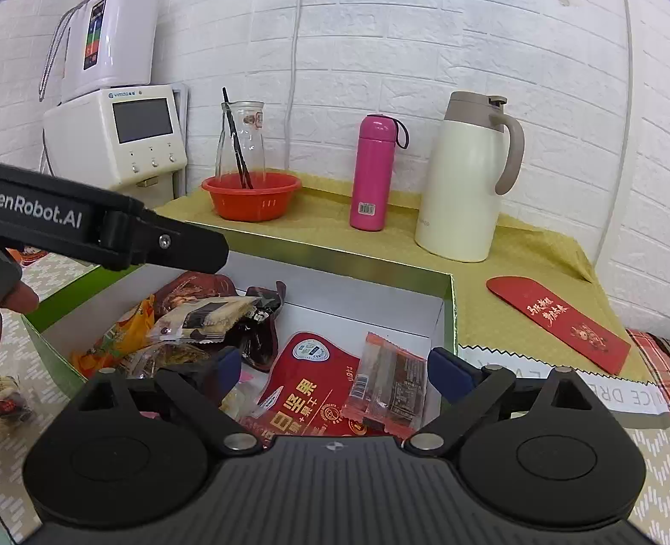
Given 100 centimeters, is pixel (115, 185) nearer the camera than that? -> Yes
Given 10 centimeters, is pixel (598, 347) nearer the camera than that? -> No
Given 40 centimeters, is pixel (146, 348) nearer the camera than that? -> Yes
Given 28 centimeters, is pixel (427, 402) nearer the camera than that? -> Yes
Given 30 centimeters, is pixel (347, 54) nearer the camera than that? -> No
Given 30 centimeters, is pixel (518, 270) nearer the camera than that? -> No
